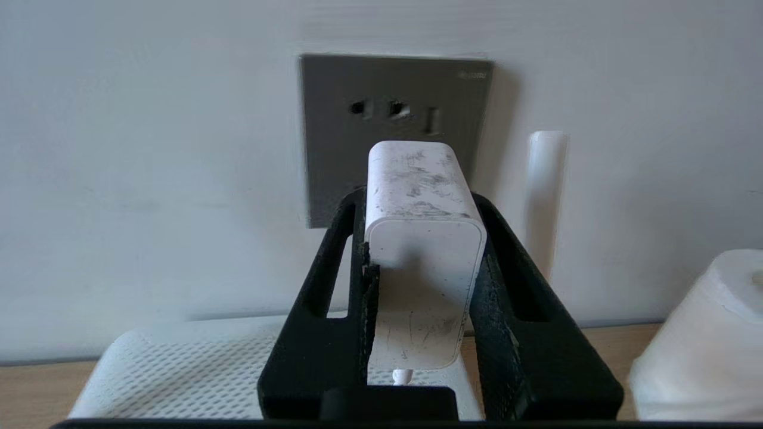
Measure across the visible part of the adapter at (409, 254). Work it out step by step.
Real size ≈ 2.9 cm
Endpoints: (368, 252), (481, 259)
Apparent size = sqrt((481 - 368)^2 + (259 - 252)^2) = 113 px
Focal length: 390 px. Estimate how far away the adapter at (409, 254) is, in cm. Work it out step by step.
Depth = focal length * real size / apparent size = 390 * 2.9 / 113 = 10.0 cm
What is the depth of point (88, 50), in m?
0.165
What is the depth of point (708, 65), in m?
0.201
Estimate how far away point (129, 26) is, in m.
0.162
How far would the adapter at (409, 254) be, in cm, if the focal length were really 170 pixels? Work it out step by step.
Depth = focal length * real size / apparent size = 170 * 2.9 / 113 = 4.4 cm
